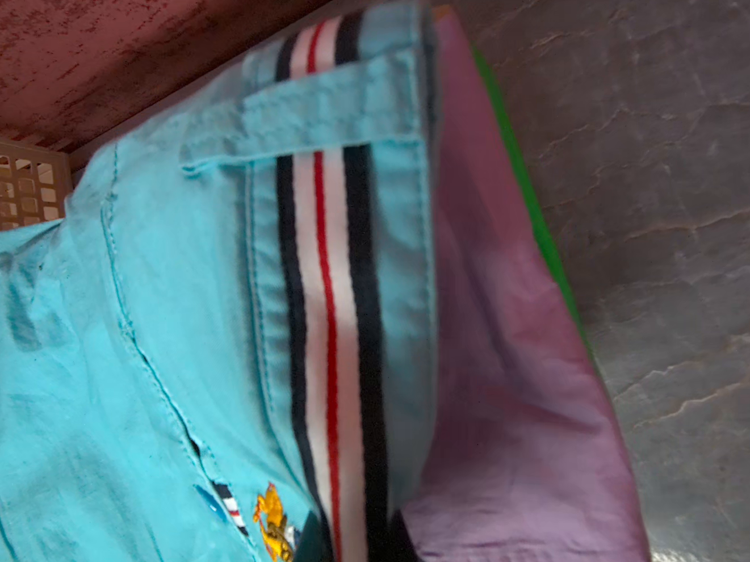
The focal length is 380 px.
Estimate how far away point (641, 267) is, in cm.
22.9
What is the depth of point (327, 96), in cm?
6.6
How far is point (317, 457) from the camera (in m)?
0.076
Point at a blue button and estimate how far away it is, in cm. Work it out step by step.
Pixel: (209, 498)
Opposite edges: (197, 485), (226, 520)
Size in the image = √((226 − 197)² + (520 − 485)²) = 45 px
Physical size ≈ 1.9 cm
Depth = focal length × physical size ÷ size in the image = 380 × 1.9 ÷ 45 = 16.0 cm
